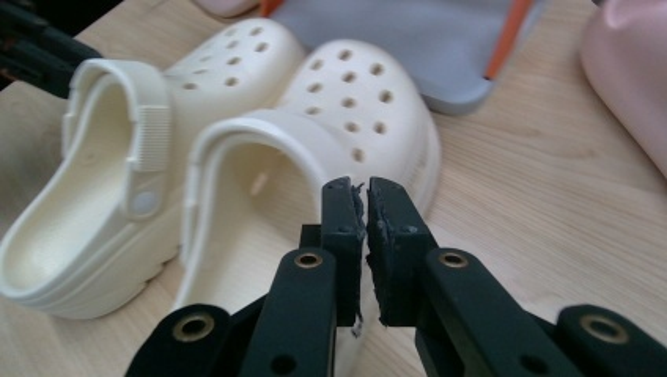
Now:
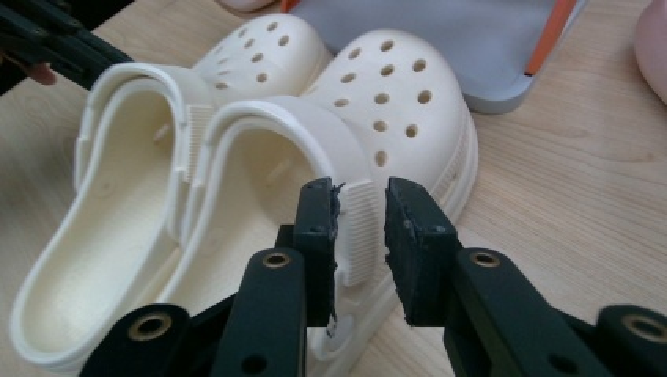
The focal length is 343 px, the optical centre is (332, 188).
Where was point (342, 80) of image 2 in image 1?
[308, 90]
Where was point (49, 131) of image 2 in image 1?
[34, 135]
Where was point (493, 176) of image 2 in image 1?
[454, 173]
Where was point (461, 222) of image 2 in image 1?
[428, 217]
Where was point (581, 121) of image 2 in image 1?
[534, 121]
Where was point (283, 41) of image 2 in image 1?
[260, 48]
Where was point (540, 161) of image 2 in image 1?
[496, 158]
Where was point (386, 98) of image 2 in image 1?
[351, 103]
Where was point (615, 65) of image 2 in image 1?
[565, 69]
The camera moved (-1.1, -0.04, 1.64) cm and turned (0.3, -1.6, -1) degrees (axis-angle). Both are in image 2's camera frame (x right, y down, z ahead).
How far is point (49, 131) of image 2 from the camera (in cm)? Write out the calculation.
Match in image 1: (34, 135)
Lens distortion: small
Without the rotation = (34, 135) rotated by (-0.3, 1.6, 1) degrees = (52, 133)
Disparity in x = 52 - 49 = 3 px, too small to triangulate
Estimated depth: about 35.5 cm
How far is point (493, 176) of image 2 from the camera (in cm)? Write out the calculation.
Match in image 1: (454, 173)
Lens distortion: small
Without the rotation = (454, 173) rotated by (-0.3, 1.6, 1) degrees = (465, 177)
Disparity in x = 465 - 493 = -28 px
Pixels from centre = 465 - 332 = 133 px
Depth = (focal length * move right - pixels from centre * move ahead) / disparity = (343 * (-1.1) - 133 * 1.64) / (-28) = (-377.3 - 218.12) / (-28) = -595.42 / (-28) = 21.3 cm
